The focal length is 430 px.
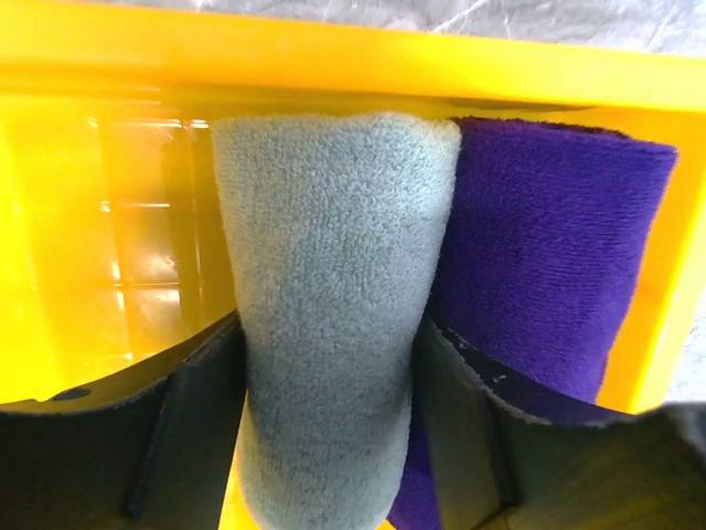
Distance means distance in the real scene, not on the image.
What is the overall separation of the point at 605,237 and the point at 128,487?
113 millimetres

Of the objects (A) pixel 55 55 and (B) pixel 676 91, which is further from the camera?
(B) pixel 676 91

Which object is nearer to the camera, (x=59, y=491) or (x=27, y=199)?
(x=59, y=491)

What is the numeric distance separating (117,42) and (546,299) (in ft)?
0.36

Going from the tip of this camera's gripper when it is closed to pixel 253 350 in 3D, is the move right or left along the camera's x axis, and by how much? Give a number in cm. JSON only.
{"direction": "left", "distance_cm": 2.1}

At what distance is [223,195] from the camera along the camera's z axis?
0.351 feet

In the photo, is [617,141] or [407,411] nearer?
[617,141]

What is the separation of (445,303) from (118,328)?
11.3cm

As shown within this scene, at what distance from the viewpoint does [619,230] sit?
0.10 meters

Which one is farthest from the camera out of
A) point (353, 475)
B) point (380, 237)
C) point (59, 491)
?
point (353, 475)

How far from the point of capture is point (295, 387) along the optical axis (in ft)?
0.38

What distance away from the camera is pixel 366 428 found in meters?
0.12

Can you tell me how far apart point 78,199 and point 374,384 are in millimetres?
107

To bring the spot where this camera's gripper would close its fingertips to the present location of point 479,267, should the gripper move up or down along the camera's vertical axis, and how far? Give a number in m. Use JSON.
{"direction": "up", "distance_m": 0.018}

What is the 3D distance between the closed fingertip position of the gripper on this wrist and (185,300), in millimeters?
54

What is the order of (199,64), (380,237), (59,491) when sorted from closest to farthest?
(59,491) → (199,64) → (380,237)

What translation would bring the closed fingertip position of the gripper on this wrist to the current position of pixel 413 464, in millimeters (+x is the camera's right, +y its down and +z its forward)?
(28, 51, 2)

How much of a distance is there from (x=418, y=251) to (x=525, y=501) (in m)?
0.06

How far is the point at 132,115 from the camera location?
0.424 ft

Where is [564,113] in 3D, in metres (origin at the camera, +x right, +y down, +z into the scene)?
(0.060, -0.043, 0.120)

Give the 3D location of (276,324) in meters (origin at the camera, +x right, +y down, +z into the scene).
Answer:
(-0.019, 0.014, 0.110)

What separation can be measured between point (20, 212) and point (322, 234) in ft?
0.33

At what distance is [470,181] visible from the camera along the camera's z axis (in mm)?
111

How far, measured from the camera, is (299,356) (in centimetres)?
11.1

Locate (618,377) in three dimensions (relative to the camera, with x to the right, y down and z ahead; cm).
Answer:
(8.9, 3.6, 14.2)

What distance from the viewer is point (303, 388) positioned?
11.5 cm

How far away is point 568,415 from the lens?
65 mm
